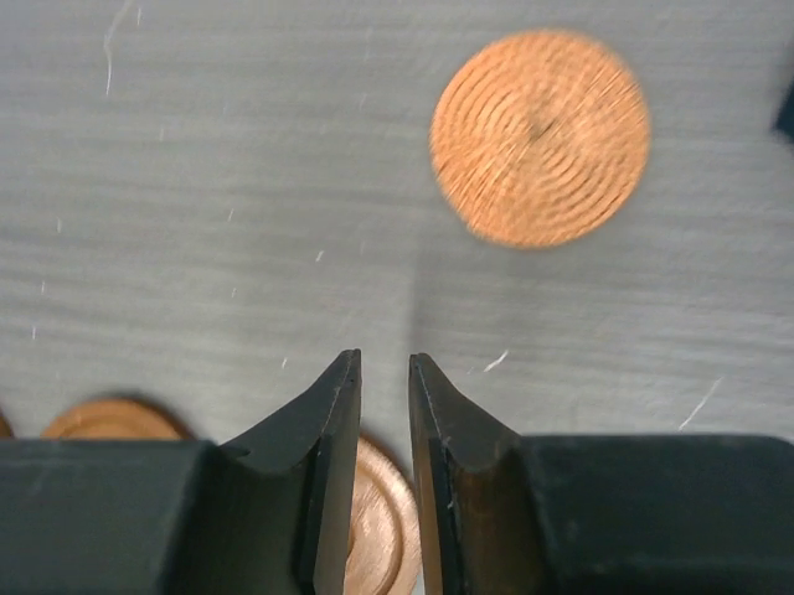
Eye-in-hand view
| the ringed wooden coaster at pixel x=541, y=124 distance to camera | 22.2 cm. |
| gripper opening for the ringed wooden coaster at pixel x=541, y=124 | 9.8 cm. |
